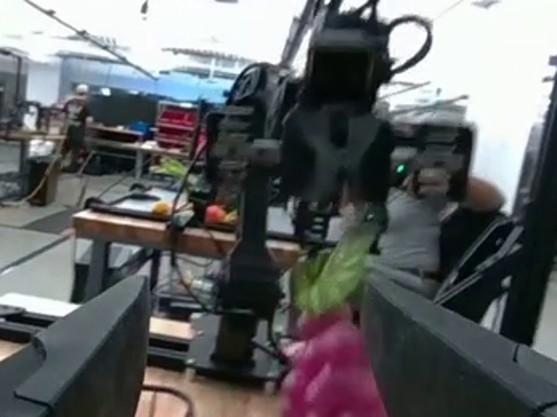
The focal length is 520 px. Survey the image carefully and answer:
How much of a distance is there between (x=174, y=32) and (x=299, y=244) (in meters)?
4.212

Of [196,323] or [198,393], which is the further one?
[196,323]

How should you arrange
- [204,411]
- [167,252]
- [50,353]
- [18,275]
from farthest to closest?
[18,275], [167,252], [204,411], [50,353]

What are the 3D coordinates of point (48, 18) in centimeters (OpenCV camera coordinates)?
(-232.9, -193.4, 504.1)

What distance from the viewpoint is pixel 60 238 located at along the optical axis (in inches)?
169.61

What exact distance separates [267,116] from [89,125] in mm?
5131

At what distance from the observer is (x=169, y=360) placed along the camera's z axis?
691mm

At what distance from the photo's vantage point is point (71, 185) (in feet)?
17.880

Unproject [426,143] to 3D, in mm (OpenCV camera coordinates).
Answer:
(97, -43, 360)

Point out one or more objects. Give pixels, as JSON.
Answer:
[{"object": "grapes", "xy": [334, 400]}]

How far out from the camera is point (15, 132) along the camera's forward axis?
5.119m

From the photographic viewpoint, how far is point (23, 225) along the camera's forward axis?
4.543 m

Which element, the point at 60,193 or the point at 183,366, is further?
the point at 60,193

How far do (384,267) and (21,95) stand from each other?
14.951ft

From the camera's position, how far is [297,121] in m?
0.374

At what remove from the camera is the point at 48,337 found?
72 mm

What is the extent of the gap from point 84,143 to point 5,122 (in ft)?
2.677

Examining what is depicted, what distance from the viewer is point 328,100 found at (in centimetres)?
38.1
